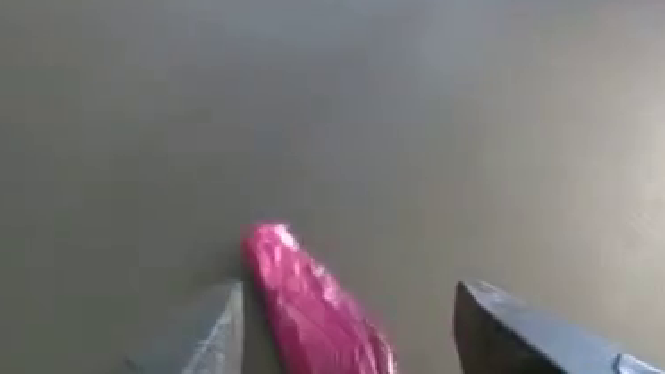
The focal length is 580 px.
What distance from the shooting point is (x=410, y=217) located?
0.583ft

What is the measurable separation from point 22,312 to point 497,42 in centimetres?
19.0

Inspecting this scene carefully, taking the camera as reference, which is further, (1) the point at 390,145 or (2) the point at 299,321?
(1) the point at 390,145

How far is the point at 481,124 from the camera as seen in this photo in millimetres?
206

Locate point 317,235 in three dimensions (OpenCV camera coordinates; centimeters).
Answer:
(-0.4, 1.4, 16.6)

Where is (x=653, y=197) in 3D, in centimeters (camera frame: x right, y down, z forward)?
(11.3, 0.4, 20.8)

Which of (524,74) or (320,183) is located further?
(524,74)

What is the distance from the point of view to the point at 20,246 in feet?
0.47

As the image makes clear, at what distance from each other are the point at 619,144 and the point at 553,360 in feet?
0.56

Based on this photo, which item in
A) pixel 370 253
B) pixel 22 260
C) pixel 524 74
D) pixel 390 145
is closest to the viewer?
pixel 22 260

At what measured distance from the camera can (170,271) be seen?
149 mm

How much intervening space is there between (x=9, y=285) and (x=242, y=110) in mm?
83

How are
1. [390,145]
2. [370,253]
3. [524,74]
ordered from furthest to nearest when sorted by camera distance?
[524,74] → [390,145] → [370,253]

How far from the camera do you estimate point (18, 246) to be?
0.468 feet

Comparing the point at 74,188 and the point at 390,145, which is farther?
the point at 390,145

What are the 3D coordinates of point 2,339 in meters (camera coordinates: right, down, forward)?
(-0.076, 0.035, 0.130)

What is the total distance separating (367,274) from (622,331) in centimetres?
8.0

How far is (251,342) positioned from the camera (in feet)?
0.47

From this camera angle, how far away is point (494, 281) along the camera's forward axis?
17.3cm

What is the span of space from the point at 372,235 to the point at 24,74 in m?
0.11

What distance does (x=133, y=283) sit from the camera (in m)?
0.14

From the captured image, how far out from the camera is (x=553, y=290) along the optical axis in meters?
0.18

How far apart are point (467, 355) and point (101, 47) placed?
146 millimetres
